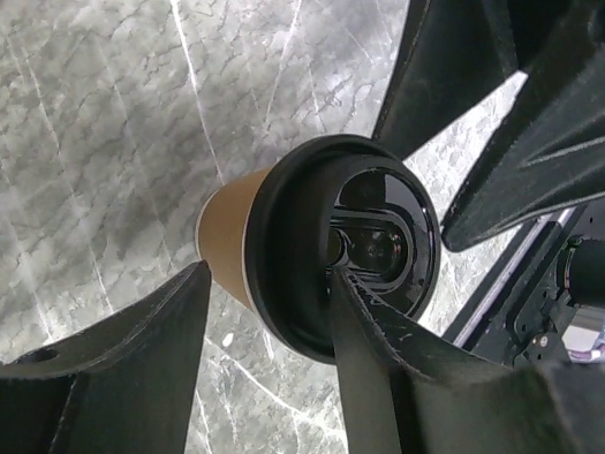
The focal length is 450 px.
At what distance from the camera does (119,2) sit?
8.44 inches

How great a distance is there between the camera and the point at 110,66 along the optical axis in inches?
8.43

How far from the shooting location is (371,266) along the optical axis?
0.17m

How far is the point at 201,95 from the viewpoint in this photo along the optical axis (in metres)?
0.24

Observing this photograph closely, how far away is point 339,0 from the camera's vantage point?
0.28 m

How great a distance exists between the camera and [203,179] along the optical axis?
24.3 centimetres

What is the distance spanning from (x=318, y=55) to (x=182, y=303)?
21.2 centimetres

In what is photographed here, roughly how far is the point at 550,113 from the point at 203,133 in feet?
0.55

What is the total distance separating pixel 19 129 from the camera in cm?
19.5

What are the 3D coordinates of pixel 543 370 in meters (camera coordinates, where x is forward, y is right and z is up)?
(0.034, 0.018, -0.011)

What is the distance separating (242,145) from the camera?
10.02 inches

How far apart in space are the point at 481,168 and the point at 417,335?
75 millimetres

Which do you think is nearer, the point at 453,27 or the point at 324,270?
the point at 324,270

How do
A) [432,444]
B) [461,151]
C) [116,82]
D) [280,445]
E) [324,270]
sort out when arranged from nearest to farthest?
1. [432,444]
2. [324,270]
3. [116,82]
4. [280,445]
5. [461,151]

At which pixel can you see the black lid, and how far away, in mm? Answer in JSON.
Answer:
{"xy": [375, 246], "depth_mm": 172}

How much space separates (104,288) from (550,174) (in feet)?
0.65

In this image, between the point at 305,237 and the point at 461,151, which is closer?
the point at 305,237

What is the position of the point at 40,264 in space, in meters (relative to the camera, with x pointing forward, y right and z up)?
(0.203, -0.121, -0.017)
